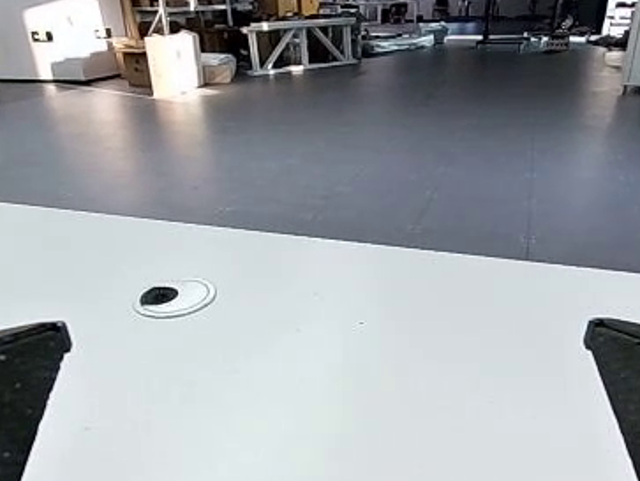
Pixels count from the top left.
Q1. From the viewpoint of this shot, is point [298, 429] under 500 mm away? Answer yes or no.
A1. yes

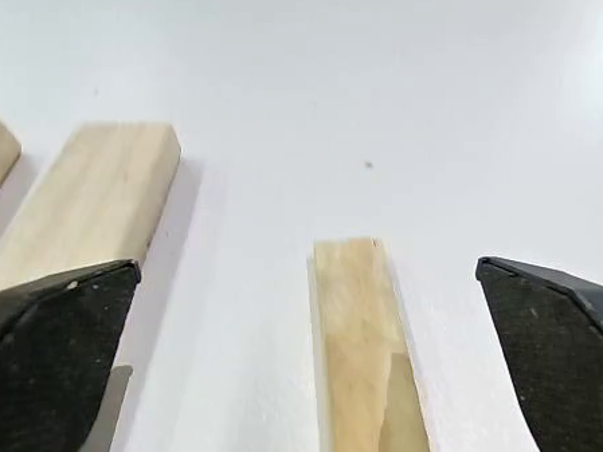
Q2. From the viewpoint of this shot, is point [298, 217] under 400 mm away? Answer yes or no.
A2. yes

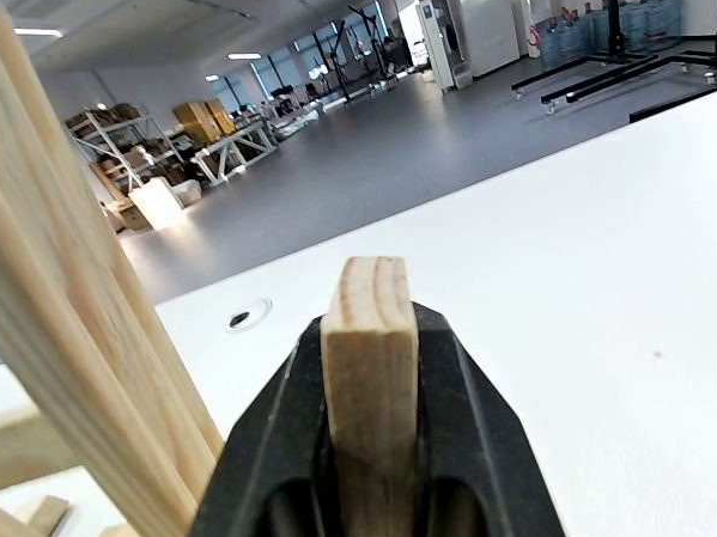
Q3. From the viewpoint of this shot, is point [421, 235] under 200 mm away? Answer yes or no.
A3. no

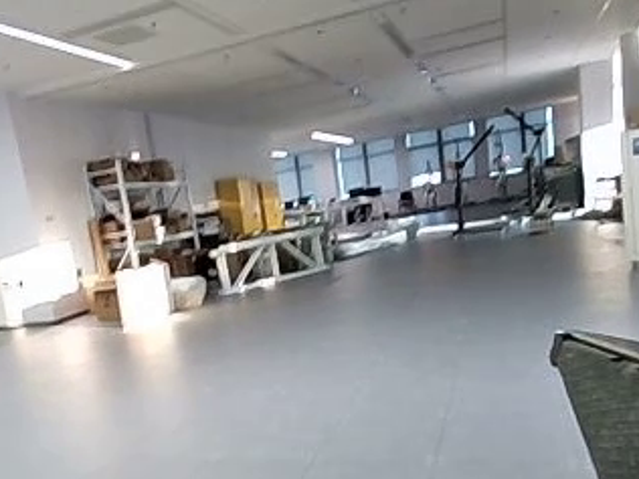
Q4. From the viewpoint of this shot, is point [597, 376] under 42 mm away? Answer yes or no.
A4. no

